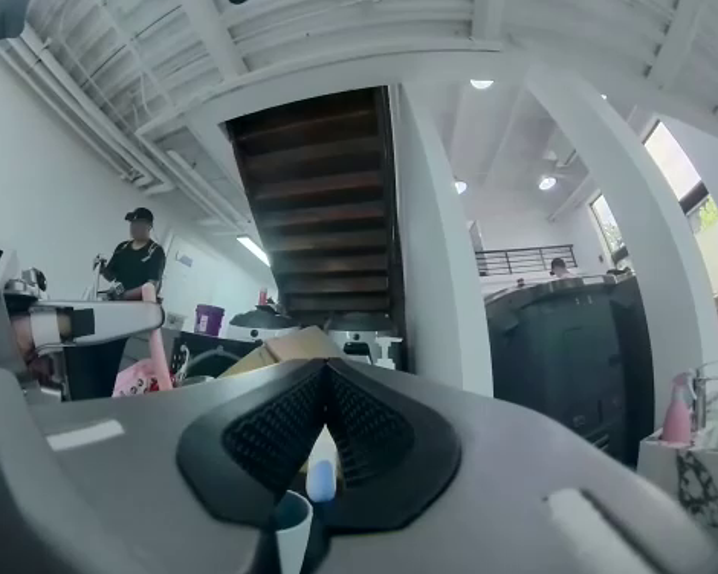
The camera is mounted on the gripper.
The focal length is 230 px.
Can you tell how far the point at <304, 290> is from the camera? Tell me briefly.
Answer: It's roughly 239 centimeters from the lens.
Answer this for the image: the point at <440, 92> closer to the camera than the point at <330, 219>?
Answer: No.
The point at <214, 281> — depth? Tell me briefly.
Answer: It's roughly 284 centimeters from the lens.
